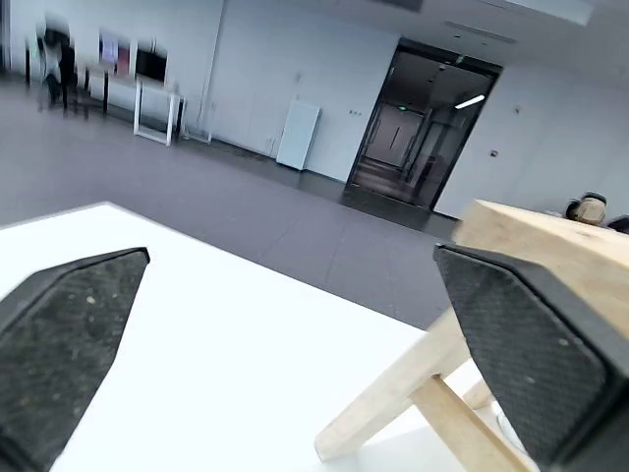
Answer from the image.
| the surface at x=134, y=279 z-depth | 9 cm |
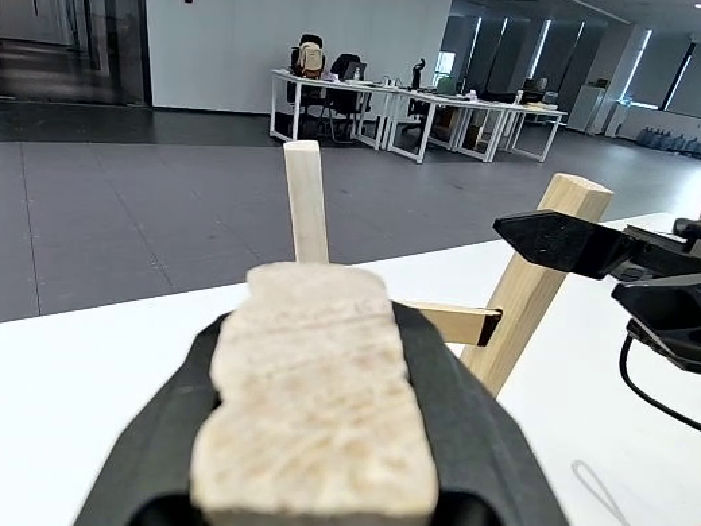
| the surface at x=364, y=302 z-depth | 8 cm |
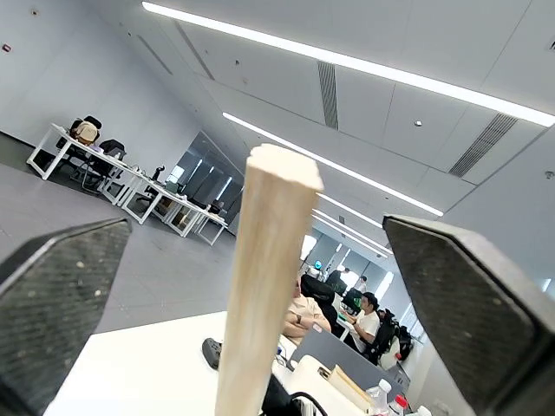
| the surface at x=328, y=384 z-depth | 74 cm |
